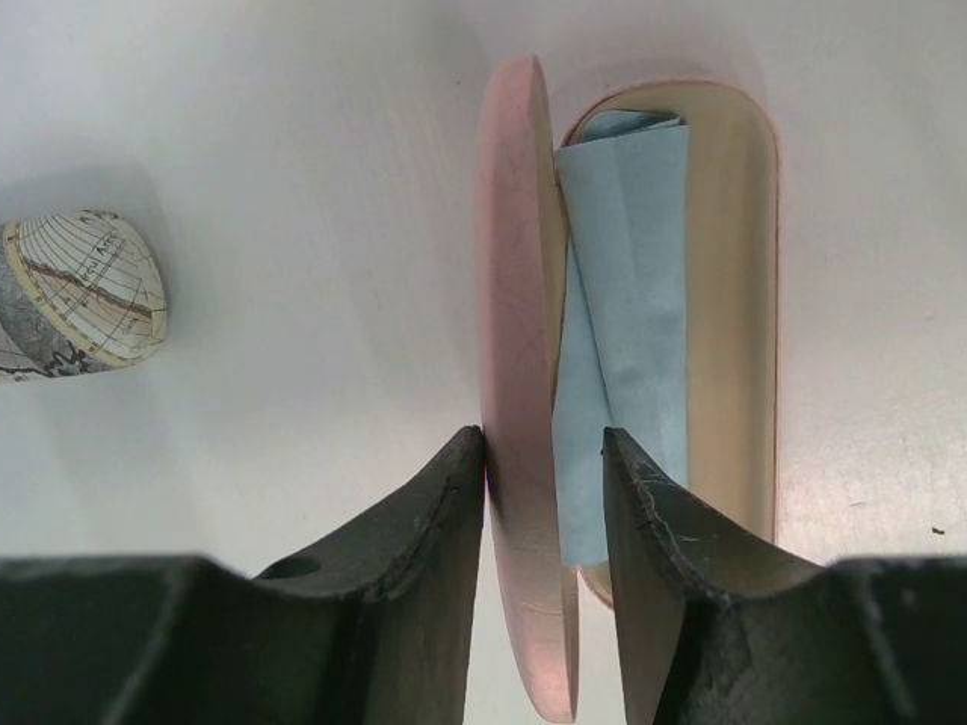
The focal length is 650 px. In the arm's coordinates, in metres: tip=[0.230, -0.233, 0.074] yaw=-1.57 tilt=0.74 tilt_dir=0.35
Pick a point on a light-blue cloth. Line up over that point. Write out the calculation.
Light-blue cloth: at (620, 376)
Where the gripper would land: (543, 443)
Offset right in the image ≈ 0.009 m
Offset up in the image ≈ 0.007 m
Image right, in the arm's axes = (cos(yaw), sin(yaw)) = (cos(-1.57), sin(-1.57)) = (0.001, -1.000)
Image up, in the arm's axes = (-sin(yaw), cos(yaw)) = (1.000, 0.001)
Move = offset right · image right + offset up · image up = 0.009 · (0.001, -1.000) + 0.007 · (1.000, 0.001) = (0.007, -0.009) m
New position = tip + move = (0.230, -0.233) + (0.007, -0.009) = (0.237, -0.242) m
Length of the move = √(0.007² + (-0.009)²) = 0.011 m
Already lined up (within 0.02 m)? 0.011 < 0.02, so yes
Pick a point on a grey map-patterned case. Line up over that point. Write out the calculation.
Grey map-patterned case: at (37, 290)
Where the gripper would land: (543, 443)
Offset right in the image ≈ -0.200 m
Offset up in the image ≈ 0.028 m
Image right, in the arm's axes = (cos(yaw), sin(yaw)) = (cos(-1.57), sin(-1.57)) = (0.001, -1.000)
Image up, in the arm's axes = (-sin(yaw), cos(yaw)) = (1.000, 0.001)
Move = offset right · image right + offset up · image up = -0.200 · (0.001, -1.000) + 0.028 · (1.000, 0.001) = (0.028, 0.200) m
New position = tip + move = (0.230, -0.233) + (0.028, 0.200) = (0.258, -0.033) m
Length of the move = √(0.028² + 0.200²) = 0.202 m
Already lined up (within 0.02 m)? 0.202 ≥ 0.02, so no
